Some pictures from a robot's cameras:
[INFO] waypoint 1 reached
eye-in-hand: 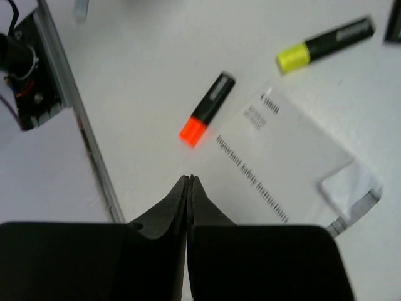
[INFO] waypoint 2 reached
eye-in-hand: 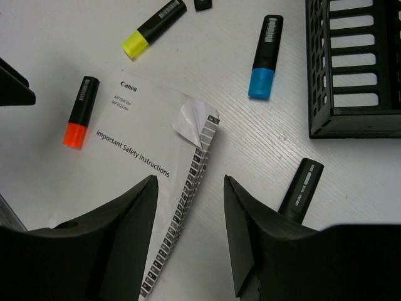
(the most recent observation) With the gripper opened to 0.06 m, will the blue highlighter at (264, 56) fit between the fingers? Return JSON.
{"answer": true}
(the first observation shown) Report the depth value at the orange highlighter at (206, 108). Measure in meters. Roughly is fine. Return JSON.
{"answer_m": 0.33}
